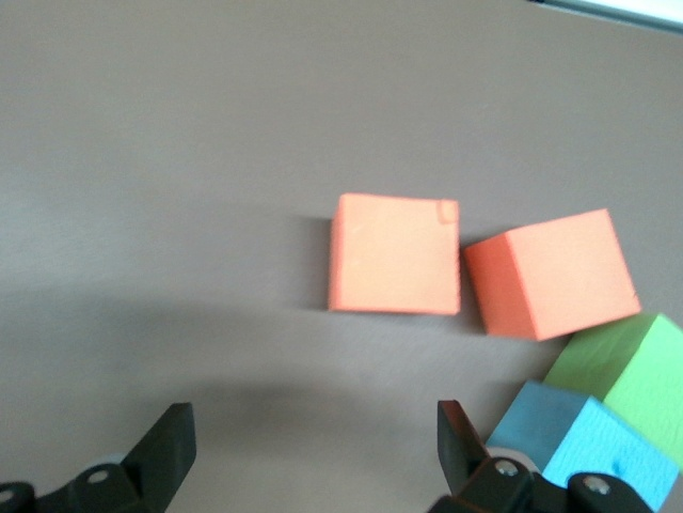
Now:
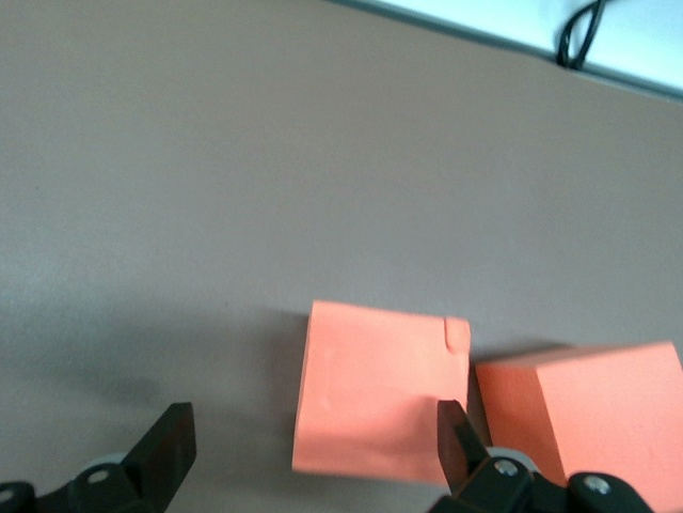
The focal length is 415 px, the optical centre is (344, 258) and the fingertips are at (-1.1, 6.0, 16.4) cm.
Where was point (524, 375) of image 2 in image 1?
[500, 242]
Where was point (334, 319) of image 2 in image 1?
[357, 205]
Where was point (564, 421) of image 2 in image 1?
[530, 269]
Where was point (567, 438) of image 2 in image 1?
[533, 281]
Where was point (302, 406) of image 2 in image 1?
[339, 266]
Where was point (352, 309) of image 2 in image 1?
[370, 197]
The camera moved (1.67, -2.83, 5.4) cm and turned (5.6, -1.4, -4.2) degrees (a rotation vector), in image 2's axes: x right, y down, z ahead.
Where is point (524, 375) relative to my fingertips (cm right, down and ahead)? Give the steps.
Match in image 1: (500, 242)
Lens distortion: small
Without the rotation = (500, 242) rotated by (-5.6, 1.4, 4.2) degrees = (511, 295)
Parallax in y = 295 - 375 = -80 px
Pixels from centre = 295 - 258 = 37 px
Depth = (focal length · move down - pixels from centre · move ahead) / parallax = (415 · (-2.83) - 37 · 5.4) / (-80) = (-1174.45 - 199.8) / (-80) = -1374.25 / (-80) = 17.2 cm
Right of the camera = (x - centre x) · depth / focal length = (524 - 344) · 17.2 / 415 = 7.5 cm
Down from the camera = (y - centre y) · depth / focal length = (375 - 258) · 17.2 / 415 = 4.8 cm
Offset = (right, down, depth) - fingertips = (7.5, 4.8, 17.2) - (-1.1, 6.0, 16.4) = (8.6, -1.2, 0.8) cm
Between the fingers? no
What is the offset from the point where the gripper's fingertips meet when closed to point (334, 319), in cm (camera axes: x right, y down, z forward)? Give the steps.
Match in image 1: (357, 205)
Lens distortion: small
Without the rotation = (357, 205) rotated by (-5.6, 1.4, 4.2) degrees = (369, 247)
Parallax in y = 247 - 319 = -72 px
Pixels from centre = 247 - 258 = -11 px
Depth = (focal length · move down - pixels from centre · move ahead) / parallax = (415 · (-2.83) - (-11) · 5.4) / (-72) = (-1174.45 - (-59.4)) / (-72) = -1115.05 / (-72) = 15.5 cm
Right of the camera = (x - centre x) · depth / focal length = (334 - 344) · 15.5 / 415 = -0.4 cm
Down from the camera = (y - centre y) · depth / focal length = (319 - 258) · 15.5 / 415 = 2.3 cm
Offset = (right, down, depth) - fingertips = (-0.4, 2.3, 15.5) - (-1.1, 6.0, 16.4) = (0.7, -3.7, -0.9) cm
Between the fingers? no
